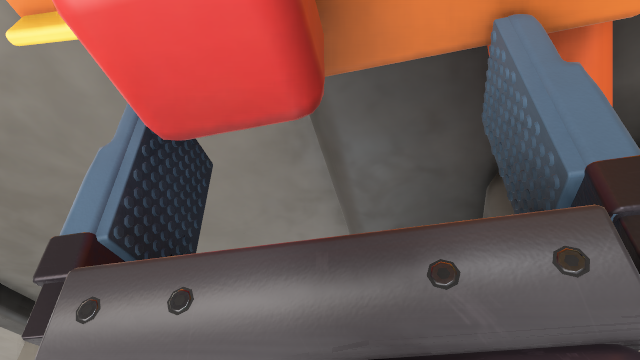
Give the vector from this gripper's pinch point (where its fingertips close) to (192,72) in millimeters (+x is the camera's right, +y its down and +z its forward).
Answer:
(-28, 3, -48)

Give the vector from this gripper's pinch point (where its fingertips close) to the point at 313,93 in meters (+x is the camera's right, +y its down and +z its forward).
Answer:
(-0.004, 0.005, -0.040)

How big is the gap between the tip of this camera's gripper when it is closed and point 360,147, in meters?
0.12

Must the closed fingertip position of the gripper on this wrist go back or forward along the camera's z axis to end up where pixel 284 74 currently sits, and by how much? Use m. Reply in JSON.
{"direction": "back", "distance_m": 0.047}

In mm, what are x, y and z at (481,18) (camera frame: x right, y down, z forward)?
(43, -43, 109)

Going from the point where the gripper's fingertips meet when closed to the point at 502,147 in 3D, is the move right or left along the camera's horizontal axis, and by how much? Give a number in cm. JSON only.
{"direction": "right", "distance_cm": 4.9}

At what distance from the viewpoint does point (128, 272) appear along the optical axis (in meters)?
0.07

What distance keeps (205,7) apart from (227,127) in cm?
2.9

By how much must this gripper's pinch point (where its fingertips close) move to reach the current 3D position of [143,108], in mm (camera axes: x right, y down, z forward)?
(-41, 8, -40)

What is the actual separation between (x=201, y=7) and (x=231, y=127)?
2.9cm

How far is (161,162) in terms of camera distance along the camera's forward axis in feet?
0.39

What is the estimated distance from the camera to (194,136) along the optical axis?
0.316ft

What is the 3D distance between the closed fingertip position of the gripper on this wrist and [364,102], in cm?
9.6

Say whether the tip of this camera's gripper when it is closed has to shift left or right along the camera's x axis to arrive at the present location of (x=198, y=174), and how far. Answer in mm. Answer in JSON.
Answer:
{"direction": "left", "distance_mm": 44}

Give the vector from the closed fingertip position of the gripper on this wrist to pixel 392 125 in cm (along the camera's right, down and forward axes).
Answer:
(3.9, -0.7, 10.5)

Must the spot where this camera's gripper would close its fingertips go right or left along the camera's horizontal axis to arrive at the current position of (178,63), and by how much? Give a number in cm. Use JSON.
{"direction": "left", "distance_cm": 3.0}

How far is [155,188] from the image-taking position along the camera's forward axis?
4.43 inches

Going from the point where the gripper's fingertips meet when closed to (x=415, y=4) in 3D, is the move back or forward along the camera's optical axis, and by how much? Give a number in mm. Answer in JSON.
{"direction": "back", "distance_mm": 23}

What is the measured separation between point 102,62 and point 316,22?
0.05 metres

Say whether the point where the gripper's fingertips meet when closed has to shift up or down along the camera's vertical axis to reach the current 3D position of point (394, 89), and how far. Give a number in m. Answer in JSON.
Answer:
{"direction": "up", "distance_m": 0.023}
